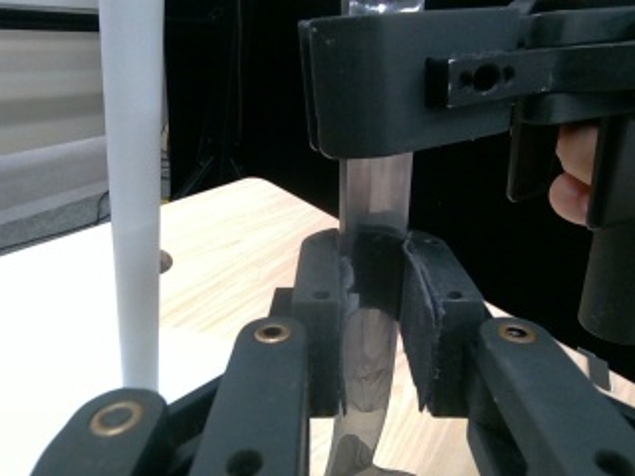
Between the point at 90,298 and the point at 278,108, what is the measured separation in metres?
1.149

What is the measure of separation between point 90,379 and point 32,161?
155.0 centimetres

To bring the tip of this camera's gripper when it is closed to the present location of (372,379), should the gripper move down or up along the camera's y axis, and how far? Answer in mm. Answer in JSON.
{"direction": "down", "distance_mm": 23}

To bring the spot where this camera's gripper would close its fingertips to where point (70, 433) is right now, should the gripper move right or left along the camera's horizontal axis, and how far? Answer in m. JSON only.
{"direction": "left", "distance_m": 0.043}

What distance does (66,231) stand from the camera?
1611 millimetres

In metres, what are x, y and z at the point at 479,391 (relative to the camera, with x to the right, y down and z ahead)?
(0.027, 0.025, 0.070)

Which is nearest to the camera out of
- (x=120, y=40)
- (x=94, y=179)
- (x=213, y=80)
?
(x=120, y=40)

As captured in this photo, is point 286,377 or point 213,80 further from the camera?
point 213,80

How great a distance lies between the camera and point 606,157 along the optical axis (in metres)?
0.099

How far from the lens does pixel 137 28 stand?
137 mm

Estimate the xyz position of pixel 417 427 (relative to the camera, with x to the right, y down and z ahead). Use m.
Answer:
(0.082, 0.155, 0.348)

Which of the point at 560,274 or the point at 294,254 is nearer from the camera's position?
the point at 294,254

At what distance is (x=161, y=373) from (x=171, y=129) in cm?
123.8

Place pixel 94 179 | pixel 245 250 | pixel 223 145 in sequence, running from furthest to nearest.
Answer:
pixel 94 179, pixel 223 145, pixel 245 250

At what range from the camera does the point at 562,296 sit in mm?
999

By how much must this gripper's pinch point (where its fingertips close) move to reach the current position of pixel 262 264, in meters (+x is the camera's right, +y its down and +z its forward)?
(-0.074, 0.023, 0.376)

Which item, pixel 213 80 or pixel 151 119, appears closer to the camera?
pixel 151 119

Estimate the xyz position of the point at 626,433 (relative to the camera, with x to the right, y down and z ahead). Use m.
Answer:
(0.036, 0.023, 0.049)

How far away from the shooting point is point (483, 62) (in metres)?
0.077

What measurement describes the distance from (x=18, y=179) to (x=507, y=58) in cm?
183.7

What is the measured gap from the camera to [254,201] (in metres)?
0.605

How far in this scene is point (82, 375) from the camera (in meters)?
0.320

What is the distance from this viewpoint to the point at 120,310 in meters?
0.203

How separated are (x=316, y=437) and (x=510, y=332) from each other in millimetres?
288

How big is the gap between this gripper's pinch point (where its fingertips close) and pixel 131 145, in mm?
100

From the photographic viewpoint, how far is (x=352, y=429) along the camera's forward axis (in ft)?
0.296

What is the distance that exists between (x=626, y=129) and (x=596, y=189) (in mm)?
16
